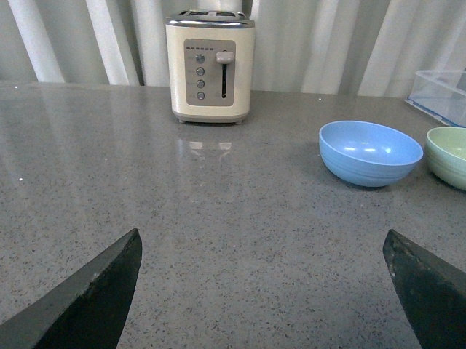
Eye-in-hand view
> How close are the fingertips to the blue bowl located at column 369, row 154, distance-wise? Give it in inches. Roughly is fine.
I'd put it at 17 in.
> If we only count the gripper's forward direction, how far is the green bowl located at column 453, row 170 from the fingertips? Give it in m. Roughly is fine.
Around 0.27 m to go.
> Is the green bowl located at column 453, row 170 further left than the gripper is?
no
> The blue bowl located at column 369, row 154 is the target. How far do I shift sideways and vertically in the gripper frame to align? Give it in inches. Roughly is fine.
The alignment correction needed for the blue bowl located at column 369, row 154 in the end effector's frame is 8 in to the right and 5 in down.
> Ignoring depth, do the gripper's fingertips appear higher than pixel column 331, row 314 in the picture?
Yes.
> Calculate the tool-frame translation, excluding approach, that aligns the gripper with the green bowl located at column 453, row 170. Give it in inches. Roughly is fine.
The gripper should go 12 in to the right and 5 in down.
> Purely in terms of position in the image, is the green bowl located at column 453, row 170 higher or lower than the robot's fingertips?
In the image, the green bowl located at column 453, row 170 appears higher than the robot's fingertips.
